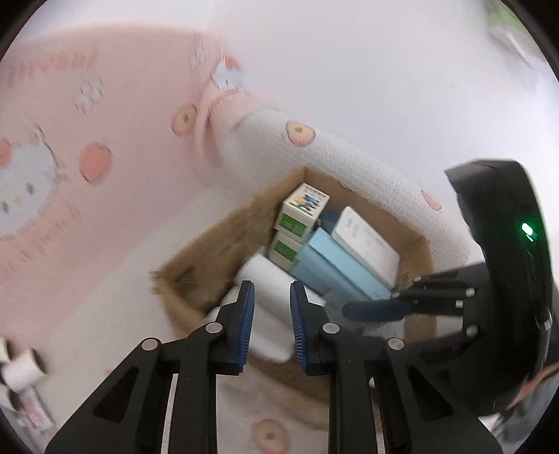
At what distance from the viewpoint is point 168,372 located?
0.209 ft

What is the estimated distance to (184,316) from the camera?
4.80 inches

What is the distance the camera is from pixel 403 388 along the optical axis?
0.044 metres

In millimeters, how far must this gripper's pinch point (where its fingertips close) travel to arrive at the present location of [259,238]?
153

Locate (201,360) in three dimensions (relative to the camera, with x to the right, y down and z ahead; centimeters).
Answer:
(-2.5, 4.3, 6.0)

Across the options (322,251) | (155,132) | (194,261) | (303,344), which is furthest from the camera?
(155,132)

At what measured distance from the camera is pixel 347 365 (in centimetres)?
5.8

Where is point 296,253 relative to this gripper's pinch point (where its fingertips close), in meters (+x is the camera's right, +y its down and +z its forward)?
(0.029, -0.005, 0.186)

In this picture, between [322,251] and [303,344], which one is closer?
[303,344]

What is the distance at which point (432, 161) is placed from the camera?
352mm

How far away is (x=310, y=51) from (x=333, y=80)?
0.094 meters

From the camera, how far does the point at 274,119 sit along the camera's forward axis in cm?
36.2

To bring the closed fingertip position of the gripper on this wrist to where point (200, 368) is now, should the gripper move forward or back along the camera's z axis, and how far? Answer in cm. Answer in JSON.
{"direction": "back", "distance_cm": 7.4}

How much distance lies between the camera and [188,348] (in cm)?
6.5

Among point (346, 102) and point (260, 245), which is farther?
point (346, 102)

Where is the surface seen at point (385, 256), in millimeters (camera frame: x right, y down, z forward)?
(173, 37, 311)

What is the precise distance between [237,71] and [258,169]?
27.0 centimetres

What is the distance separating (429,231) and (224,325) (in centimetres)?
35.7

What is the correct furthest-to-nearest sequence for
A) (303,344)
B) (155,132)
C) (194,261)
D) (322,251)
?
(155,132)
(322,251)
(194,261)
(303,344)

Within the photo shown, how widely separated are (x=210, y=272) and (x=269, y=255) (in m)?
0.154

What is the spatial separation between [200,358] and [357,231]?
0.291m

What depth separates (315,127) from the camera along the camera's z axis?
1.182 ft

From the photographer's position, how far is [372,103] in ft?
1.182

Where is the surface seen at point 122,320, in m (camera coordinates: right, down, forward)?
(-0.237, 0.134, 0.247)

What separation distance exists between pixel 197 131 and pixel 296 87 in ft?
0.787

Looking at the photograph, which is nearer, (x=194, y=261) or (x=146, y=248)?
(x=194, y=261)

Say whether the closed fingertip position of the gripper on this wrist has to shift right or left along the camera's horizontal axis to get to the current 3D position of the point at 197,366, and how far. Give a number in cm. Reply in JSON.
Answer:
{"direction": "left", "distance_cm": 2.6}
